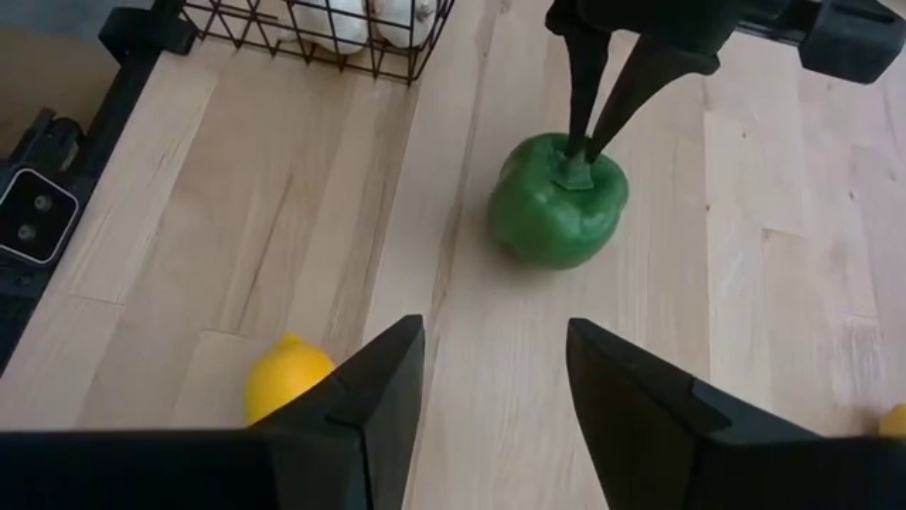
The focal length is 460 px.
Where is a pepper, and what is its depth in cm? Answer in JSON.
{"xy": [557, 213], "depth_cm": 24.8}
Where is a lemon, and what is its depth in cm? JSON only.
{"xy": [288, 380], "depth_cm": 22.5}
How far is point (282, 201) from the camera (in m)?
0.302
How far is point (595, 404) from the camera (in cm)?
8.9
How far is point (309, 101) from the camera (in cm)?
32.9
